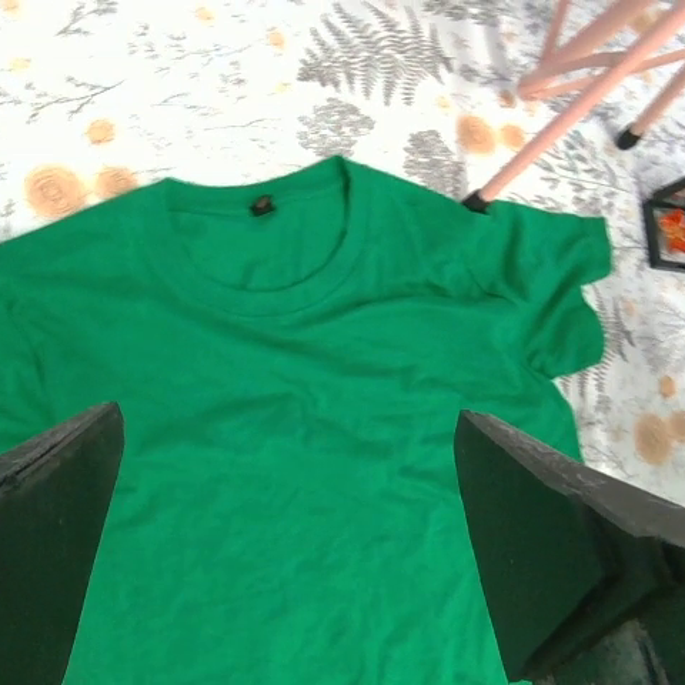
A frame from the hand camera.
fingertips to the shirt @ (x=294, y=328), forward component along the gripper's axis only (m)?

The shirt @ (x=294, y=328) is 0.21 m ahead.

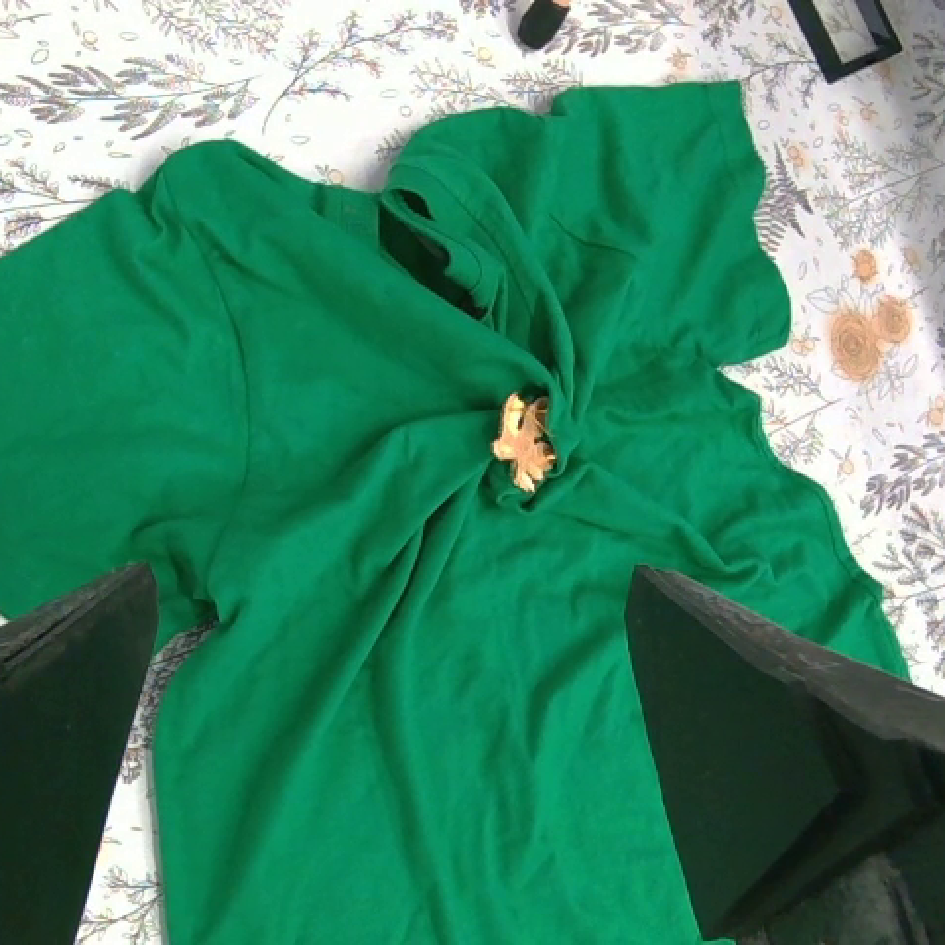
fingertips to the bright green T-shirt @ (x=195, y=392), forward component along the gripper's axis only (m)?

The bright green T-shirt @ (x=195, y=392) is 0.17 m ahead.

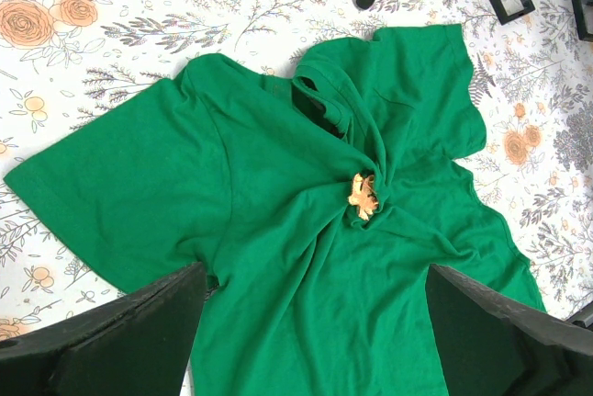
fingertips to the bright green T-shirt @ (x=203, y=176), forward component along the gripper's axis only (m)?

The bright green T-shirt @ (x=203, y=176) is 0.17 m ahead.

